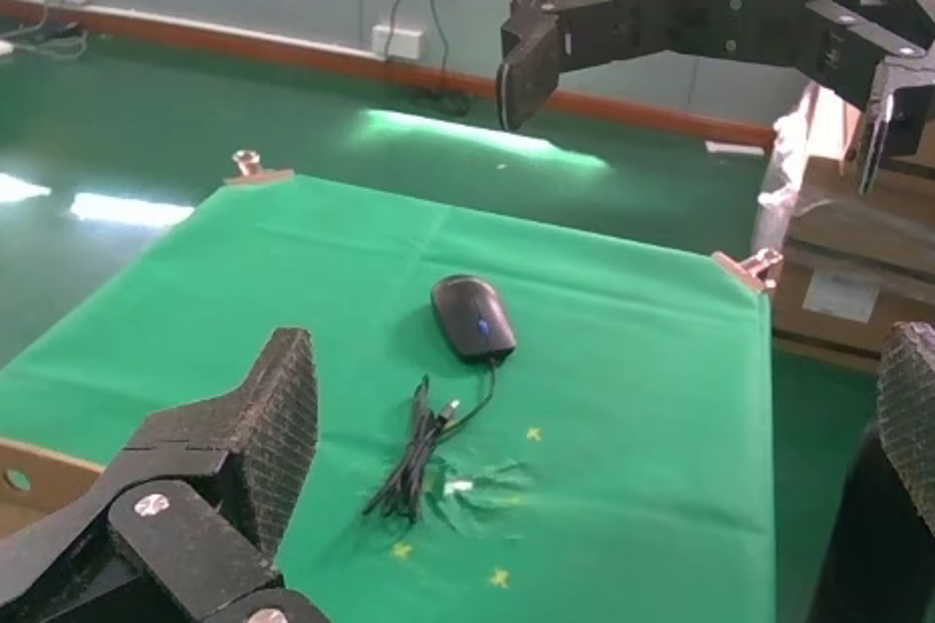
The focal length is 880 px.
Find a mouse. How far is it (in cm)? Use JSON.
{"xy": [471, 314], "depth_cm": 75.3}
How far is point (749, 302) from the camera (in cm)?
84.7
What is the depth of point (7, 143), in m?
2.568
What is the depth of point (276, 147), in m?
2.677
